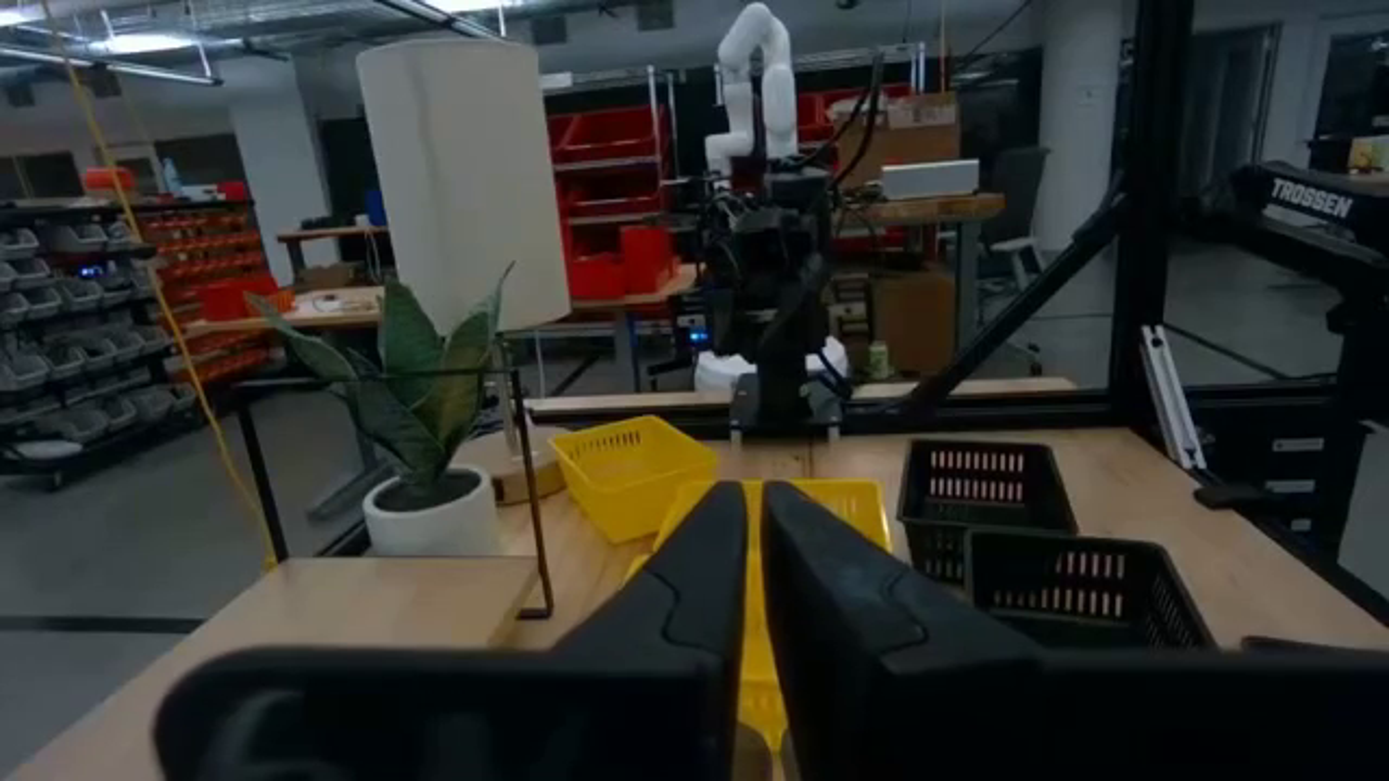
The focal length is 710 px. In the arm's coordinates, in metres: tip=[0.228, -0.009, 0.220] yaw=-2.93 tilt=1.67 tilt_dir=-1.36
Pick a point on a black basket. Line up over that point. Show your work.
Black basket: pixel (1088, 593)
Spot straight below the gripper: below the image
Error right in the image ~ 0.227 m
Error up in the image ~ 0.302 m
Image right, in the arm's axes = (cos(yaw), sin(yaw)) = (cos(-2.93), sin(-2.93)) = (-0.978, -0.210)
Image up, in the arm's axes = (-sin(yaw), cos(yaw)) = (0.210, -0.978)
Move = error right * image right + error up * image up = 0.227 * (-0.978, -0.210) + 0.302 * (0.210, -0.978) = (-0.159, -0.343) m
Goal = tip + move = (0.228, -0.009) + (-0.159, -0.343) = (0.069, -0.352) m
Length of the move = sqrt((-0.159)**2 + (-0.343)**2) = 0.378 m
Lined up to begin with (within 0.02 m)? 0.378 >= 0.02, so no
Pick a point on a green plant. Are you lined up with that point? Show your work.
Green plant: pixel (413, 404)
Spot straight below the gripper: below the image
Error right in the image ~ -0.223 m
Error up in the image ~ 0.382 m
Image right, in the arm's axes = (cos(yaw), sin(yaw)) = (cos(-2.93), sin(-2.93)) = (-0.978, -0.210)
Image up, in the arm's axes = (-sin(yaw), cos(yaw)) = (0.210, -0.978)
Move = error right * image right + error up * image up = -0.223 * (-0.978, -0.210) + 0.382 * (0.210, -0.978) = (0.298, -0.327) m
Goal = tip + move = (0.228, -0.009) + (0.298, -0.327) = (0.526, -0.336) m
Length of the move = sqrt(0.298**2 + (-0.327)**2) = 0.442 m
Lined up (within 0.02 m)? 0.442 >= 0.02, so no
